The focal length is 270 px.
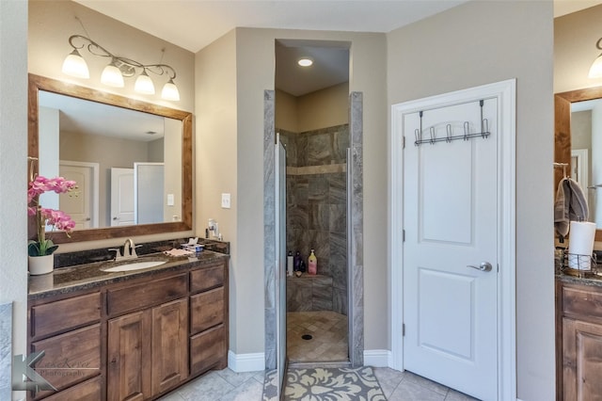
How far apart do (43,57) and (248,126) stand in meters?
1.39

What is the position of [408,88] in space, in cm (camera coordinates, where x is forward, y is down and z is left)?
(219, -89, -86)

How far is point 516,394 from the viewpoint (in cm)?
178

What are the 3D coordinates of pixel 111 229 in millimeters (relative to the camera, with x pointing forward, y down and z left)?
(2129, 222, 1469)

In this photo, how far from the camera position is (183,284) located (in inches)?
79.0

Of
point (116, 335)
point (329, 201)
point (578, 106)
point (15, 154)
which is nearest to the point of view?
point (15, 154)

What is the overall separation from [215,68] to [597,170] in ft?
10.0

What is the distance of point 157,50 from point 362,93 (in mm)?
1817

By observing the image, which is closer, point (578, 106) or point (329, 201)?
point (578, 106)

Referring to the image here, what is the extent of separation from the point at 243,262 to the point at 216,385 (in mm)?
915

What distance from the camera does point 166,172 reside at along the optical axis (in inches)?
96.5

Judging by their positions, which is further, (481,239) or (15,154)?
(481,239)

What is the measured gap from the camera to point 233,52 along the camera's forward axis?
2.26 m

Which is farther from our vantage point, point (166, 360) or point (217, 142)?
point (217, 142)

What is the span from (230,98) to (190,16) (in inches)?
25.4

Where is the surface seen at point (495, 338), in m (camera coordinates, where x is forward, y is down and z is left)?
(1.84, 0.92, -1.30)

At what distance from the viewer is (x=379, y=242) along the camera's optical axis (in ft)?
7.52

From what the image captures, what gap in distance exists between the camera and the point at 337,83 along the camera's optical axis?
337cm

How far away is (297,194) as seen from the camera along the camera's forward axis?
371 centimetres

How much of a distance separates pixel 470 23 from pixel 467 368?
2.44 metres

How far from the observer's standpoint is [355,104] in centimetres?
227

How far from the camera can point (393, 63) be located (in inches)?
89.0

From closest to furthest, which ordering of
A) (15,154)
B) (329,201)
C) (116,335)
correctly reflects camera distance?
(15,154) → (116,335) → (329,201)
